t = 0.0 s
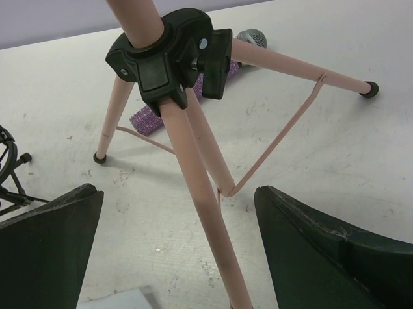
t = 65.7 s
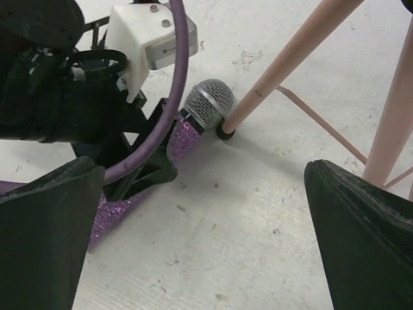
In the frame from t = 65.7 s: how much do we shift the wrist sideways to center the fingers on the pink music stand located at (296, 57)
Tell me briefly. Looks like 5.1 centimeters right.
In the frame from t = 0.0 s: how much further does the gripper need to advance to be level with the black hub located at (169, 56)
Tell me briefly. 4.3 centimeters.
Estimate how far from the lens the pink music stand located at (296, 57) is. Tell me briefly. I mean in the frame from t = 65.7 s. It's about 20.5 centimeters away.
